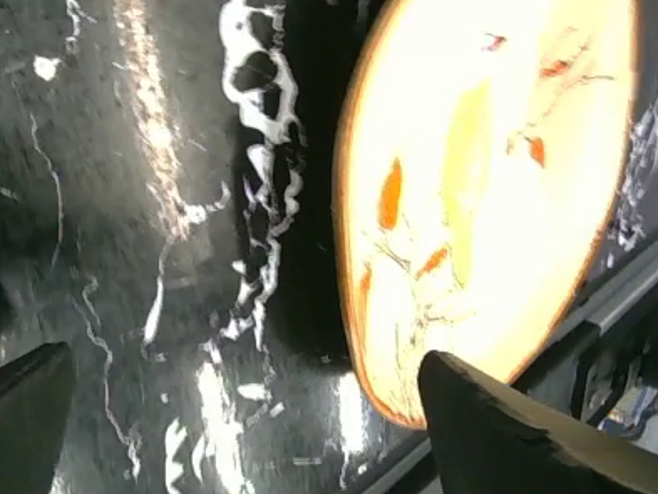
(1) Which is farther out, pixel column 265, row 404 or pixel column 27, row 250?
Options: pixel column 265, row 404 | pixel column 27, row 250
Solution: pixel column 265, row 404
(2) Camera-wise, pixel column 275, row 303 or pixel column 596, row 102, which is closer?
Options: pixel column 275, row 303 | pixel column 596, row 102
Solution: pixel column 275, row 303
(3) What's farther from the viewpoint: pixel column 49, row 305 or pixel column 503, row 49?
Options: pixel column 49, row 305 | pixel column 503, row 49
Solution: pixel column 503, row 49
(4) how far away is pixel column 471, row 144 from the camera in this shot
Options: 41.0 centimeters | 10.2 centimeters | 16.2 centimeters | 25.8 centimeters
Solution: 25.8 centimeters
